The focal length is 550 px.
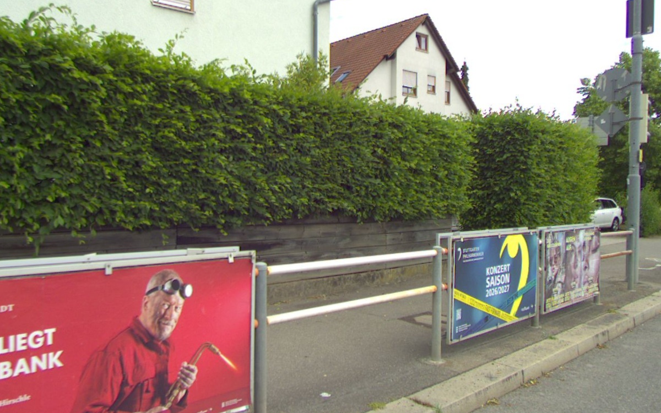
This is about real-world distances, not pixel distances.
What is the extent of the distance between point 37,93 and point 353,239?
493 cm

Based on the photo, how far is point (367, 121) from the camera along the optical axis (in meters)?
7.66

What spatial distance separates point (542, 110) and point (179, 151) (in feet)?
28.8

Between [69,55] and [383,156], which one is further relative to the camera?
[383,156]

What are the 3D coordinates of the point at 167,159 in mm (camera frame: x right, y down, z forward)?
(-1621, -448, 5276)

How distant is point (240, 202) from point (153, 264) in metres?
1.14

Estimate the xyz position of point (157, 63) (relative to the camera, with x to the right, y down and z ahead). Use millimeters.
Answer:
(-1638, -1300, 4997)

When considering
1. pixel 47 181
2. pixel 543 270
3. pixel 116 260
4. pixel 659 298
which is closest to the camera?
pixel 47 181

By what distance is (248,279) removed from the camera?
658 cm

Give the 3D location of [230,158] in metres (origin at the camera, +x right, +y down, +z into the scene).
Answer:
(-1.09, -0.51, 5.84)

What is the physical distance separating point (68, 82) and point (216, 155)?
193 cm

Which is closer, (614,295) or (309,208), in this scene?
(309,208)

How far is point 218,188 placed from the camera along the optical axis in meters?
5.76

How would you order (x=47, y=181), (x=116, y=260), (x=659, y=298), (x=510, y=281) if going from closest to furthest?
(x=47, y=181) → (x=116, y=260) → (x=510, y=281) → (x=659, y=298)

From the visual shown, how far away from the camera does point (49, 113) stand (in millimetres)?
4418

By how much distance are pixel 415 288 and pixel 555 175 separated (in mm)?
5488

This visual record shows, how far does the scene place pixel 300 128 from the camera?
6.74 m

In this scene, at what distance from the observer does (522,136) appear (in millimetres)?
11262

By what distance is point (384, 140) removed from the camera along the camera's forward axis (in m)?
7.93

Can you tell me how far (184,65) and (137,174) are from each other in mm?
1169

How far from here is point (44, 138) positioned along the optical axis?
432cm

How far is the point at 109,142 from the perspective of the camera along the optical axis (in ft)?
15.8

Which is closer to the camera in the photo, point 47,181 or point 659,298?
point 47,181
